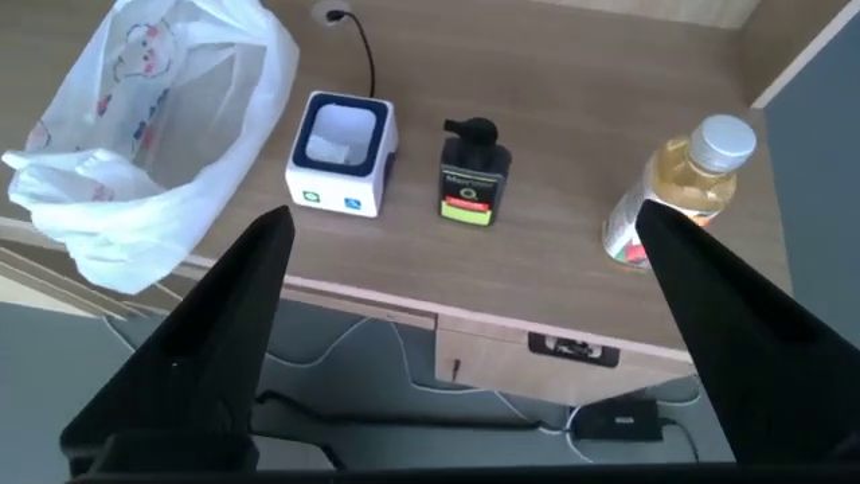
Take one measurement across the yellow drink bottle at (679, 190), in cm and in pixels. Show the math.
Real span ≈ 6.8 cm
Edge pixels: (649, 160), (710, 221)
Span in pixels = √((710 - 649)² + (221 - 160)²) = 86 px
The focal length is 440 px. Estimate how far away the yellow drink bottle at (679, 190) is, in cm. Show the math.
Depth = focal length × real span / span in pixels = 440 × 6.8 / 86 = 34.8 cm
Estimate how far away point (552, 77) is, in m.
0.551
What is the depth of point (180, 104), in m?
0.529
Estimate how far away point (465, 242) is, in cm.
45.9
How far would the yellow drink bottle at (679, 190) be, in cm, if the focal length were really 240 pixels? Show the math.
Depth = focal length × real span / span in pixels = 240 × 6.8 / 86 = 19.0 cm
